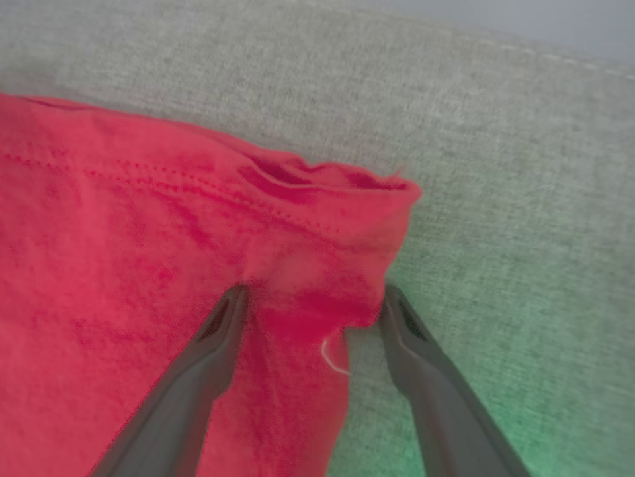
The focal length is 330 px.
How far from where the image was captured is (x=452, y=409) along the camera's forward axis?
6.7cm

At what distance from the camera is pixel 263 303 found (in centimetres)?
10.6

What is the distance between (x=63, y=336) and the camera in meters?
0.108

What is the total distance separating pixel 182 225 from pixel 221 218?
0.015 meters

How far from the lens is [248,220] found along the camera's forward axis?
0.112 metres

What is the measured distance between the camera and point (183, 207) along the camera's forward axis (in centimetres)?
11.8

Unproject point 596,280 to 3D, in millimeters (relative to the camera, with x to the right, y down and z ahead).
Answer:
(87, 13, 103)

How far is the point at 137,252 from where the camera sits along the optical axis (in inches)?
4.33

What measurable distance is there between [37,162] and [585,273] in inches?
7.73

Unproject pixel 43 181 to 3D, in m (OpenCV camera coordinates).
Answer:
(-0.103, -0.021, 0.116)

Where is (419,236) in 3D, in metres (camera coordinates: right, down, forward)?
(0.033, -0.001, 0.108)

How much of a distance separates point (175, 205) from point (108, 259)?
0.029 m

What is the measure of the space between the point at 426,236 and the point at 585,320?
5.4 cm

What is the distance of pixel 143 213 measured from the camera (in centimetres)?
11.4

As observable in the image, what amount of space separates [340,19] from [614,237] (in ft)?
0.385

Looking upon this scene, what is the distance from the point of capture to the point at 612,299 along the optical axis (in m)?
0.103

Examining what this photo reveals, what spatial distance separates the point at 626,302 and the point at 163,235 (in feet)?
0.502

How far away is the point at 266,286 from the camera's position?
0.347 ft
